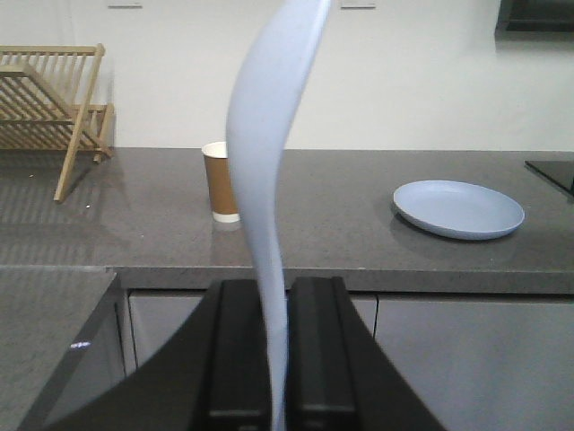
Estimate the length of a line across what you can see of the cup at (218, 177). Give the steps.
Actual size: about 14.7 cm
Opposite edges: (212, 142), (226, 222)
Size in the image = sqrt((226 - 212)^2 + (222 - 142)^2) = 81 px
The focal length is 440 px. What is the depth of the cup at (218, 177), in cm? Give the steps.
Depth = focal length * actual size / size in the image = 440 * 14.7 / 81 = 79.9 cm
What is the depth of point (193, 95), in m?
1.171
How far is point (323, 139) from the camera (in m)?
1.212
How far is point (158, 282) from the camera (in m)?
0.687
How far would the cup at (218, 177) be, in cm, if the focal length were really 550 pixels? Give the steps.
Depth = focal length * actual size / size in the image = 550 * 14.7 / 81 = 99.8 cm
